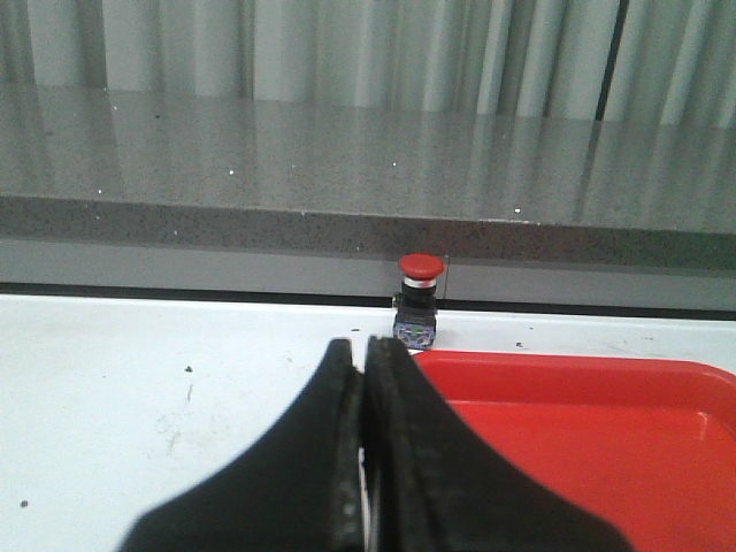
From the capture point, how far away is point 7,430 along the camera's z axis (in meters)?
0.368

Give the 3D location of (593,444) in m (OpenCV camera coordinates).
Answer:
(0.153, 0.132, 0.385)

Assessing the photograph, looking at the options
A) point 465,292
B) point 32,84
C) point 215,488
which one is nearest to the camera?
point 215,488

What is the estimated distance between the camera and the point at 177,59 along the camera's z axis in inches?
42.33

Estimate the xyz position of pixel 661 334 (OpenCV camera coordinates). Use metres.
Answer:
(0.279, 0.080, 0.541)

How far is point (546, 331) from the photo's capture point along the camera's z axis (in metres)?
0.531

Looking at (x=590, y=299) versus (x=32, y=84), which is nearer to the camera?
(x=590, y=299)

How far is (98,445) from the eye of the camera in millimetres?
361

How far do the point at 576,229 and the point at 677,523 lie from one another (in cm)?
26.6

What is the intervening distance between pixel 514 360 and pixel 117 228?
366 millimetres

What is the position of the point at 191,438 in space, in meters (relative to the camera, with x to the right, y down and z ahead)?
(-0.116, 0.123, 0.371)

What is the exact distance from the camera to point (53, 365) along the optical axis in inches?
17.20

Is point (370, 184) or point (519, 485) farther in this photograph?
point (370, 184)

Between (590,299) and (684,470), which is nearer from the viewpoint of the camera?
(684,470)

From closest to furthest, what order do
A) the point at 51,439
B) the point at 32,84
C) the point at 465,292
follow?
the point at 51,439, the point at 465,292, the point at 32,84

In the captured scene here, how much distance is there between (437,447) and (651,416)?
0.406m

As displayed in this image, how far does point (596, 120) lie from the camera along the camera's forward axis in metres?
1.153

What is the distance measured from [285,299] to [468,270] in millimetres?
183

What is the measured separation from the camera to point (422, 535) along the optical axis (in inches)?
2.45

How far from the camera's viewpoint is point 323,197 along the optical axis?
1.816ft

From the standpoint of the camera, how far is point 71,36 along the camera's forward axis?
1049mm

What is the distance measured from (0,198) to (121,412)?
9.75 inches

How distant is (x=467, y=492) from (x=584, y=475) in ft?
1.104
